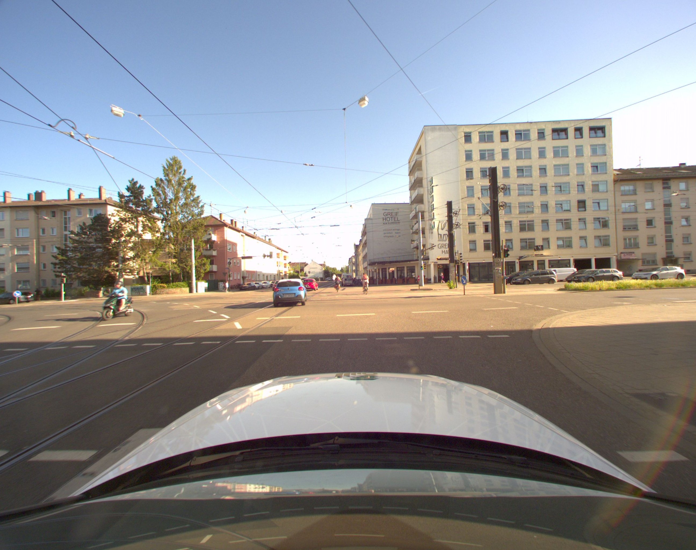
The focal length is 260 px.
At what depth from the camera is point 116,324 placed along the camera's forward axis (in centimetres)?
957

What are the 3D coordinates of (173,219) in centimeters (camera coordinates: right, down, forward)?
(-2801, -841, 4066)

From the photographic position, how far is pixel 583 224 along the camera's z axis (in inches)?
1600

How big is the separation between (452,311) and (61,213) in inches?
2412

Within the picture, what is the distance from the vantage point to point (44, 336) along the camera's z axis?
7594 millimetres

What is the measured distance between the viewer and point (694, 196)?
40.4 m

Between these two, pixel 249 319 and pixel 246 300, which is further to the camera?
pixel 246 300

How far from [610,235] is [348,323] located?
51670 millimetres

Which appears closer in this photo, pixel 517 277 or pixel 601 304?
pixel 601 304

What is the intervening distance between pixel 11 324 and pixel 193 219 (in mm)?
30365

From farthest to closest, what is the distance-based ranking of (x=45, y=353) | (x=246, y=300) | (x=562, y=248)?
(x=562, y=248)
(x=246, y=300)
(x=45, y=353)

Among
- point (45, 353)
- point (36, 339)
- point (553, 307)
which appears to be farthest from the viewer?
point (553, 307)

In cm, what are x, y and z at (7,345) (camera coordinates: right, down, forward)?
(-866, 179, 653)

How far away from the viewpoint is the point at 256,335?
6761 mm

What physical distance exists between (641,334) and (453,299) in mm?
8579

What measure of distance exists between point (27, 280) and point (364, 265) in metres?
59.4

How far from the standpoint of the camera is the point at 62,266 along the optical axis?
36546mm

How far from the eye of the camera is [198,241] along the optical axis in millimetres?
39439

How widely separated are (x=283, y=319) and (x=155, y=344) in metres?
3.88

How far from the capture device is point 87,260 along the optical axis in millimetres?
38459

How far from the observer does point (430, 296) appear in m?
16.7

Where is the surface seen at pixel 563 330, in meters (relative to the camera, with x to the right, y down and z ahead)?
(5.19, 1.40, 6.41)

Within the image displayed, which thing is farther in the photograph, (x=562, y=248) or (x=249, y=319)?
(x=562, y=248)
